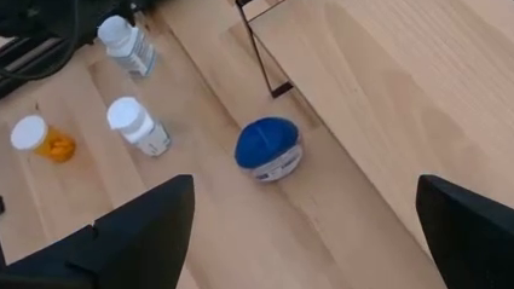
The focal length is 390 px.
Along its longest axis, the white bottle at (128, 119) measures eighty-eight millimetres.
The distance from the camera to the white bottle at (128, 119) is four hundred thirty-six millimetres.
The breadth of the white bottle at (128, 119) is about thirty-eight millimetres.
From where the picture was taken, the white cap at (29, 131) is about four hundred seventy-nine millimetres away.
